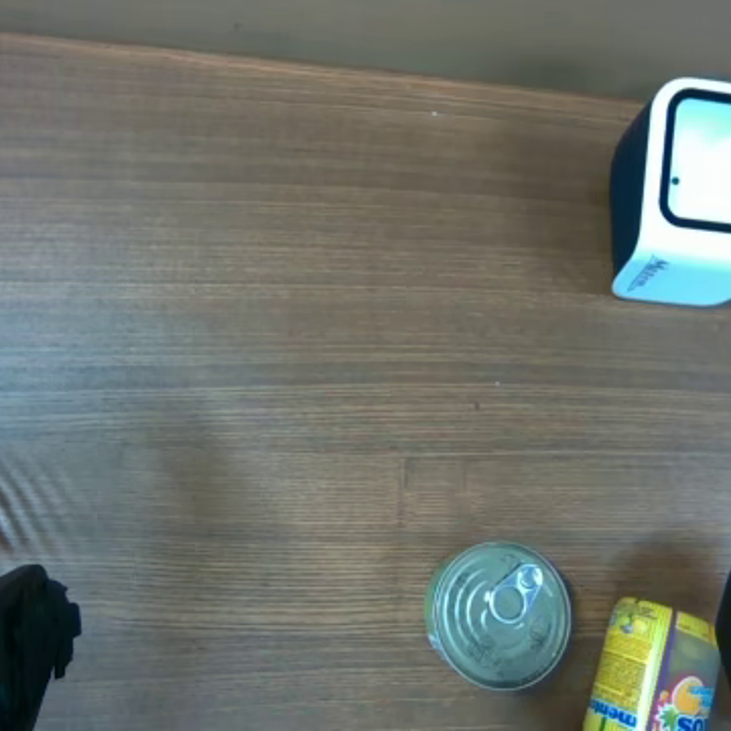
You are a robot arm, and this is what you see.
left/right distance from the fingertips to the can at x=496, y=595
1. 0.06 m right
2. 0.06 m left
1

What's the range from the camera to the can at x=496, y=595?
1. 0.35 m
2. 0.69 m
1

